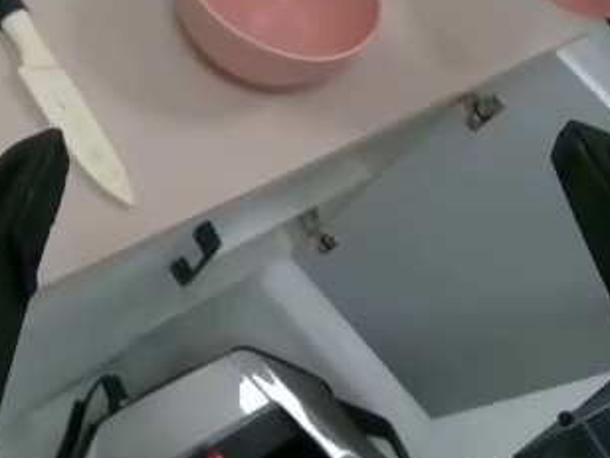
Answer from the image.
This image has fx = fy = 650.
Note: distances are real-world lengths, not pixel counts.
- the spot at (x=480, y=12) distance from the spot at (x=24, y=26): 16.4 inches.
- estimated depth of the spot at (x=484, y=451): 50.6 inches.
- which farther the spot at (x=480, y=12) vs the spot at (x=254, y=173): The spot at (x=480, y=12).
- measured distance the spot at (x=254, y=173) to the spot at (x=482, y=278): 23.0 inches.
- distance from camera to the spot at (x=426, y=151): 34.5 inches.
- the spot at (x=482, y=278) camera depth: 36.8 inches.
